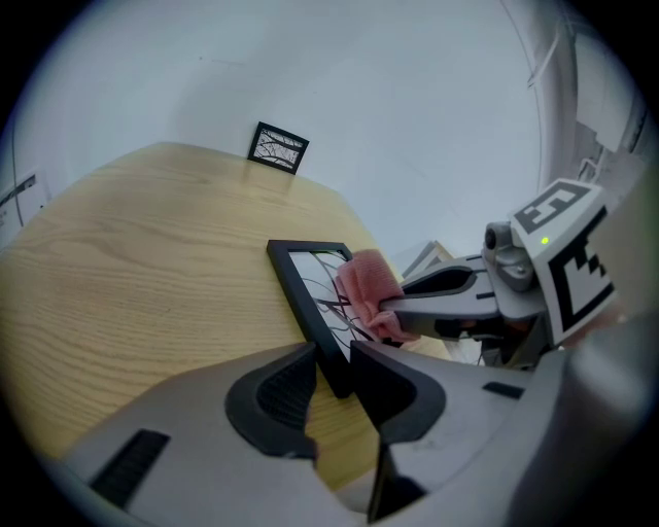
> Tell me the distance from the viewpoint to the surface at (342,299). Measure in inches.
about 6.0 inches
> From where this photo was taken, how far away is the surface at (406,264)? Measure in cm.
about 101.7 centimeters
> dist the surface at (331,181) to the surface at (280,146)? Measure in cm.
about 20.0 centimeters
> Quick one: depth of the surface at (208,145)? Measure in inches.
about 11.9 inches
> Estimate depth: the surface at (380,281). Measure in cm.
about 14.0 centimeters
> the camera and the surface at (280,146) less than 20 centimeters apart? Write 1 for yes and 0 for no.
0
